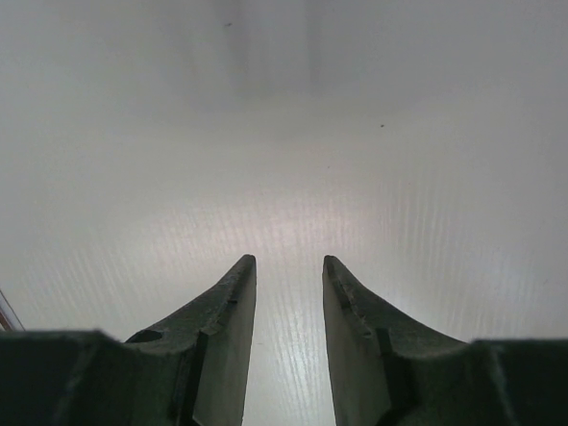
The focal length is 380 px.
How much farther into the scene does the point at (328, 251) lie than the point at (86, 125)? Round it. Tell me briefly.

0.03 m behind.

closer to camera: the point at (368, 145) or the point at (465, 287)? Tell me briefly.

It's the point at (368, 145).

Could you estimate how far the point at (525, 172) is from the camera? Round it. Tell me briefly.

About 0.19 m from the camera.

